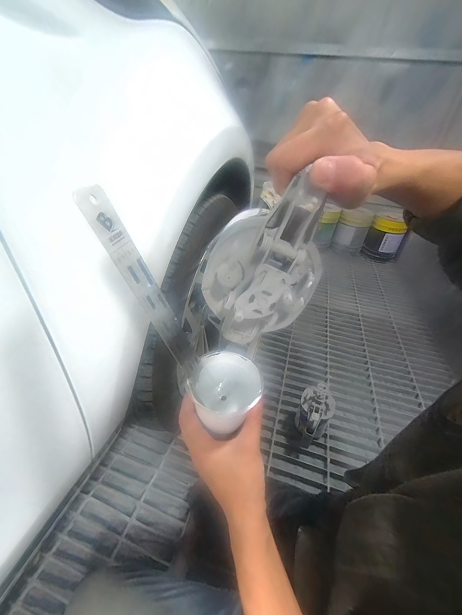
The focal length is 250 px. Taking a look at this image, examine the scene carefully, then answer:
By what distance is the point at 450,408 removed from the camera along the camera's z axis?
0.247m

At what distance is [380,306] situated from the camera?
1.572 metres

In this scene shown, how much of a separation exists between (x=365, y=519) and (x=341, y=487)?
2.241ft

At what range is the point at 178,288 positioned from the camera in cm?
50.6

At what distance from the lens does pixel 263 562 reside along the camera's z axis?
0.229 m

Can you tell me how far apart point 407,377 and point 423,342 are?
11.81 inches

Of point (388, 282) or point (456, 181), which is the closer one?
point (456, 181)

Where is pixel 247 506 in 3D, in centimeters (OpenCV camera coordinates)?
(1.6, 19.5, 24.9)

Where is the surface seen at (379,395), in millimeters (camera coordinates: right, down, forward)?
(614, 363, 1053)

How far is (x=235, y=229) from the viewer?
233 mm

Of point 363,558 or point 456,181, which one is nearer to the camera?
point 363,558

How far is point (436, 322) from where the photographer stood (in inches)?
55.57

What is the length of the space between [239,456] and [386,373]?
1132 millimetres

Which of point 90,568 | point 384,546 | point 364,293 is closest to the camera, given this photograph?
point 384,546

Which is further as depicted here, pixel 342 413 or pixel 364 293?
pixel 364 293

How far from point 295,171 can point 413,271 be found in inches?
84.41

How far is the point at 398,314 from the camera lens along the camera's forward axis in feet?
4.941

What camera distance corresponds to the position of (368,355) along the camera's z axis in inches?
48.50

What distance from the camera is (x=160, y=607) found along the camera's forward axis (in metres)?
0.366

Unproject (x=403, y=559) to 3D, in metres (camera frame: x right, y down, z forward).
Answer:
(0.140, 0.205, 0.207)

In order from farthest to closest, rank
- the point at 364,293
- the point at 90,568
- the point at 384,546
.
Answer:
the point at 364,293, the point at 90,568, the point at 384,546

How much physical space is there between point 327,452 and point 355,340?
0.634 metres

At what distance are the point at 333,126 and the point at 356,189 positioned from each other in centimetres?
4.6
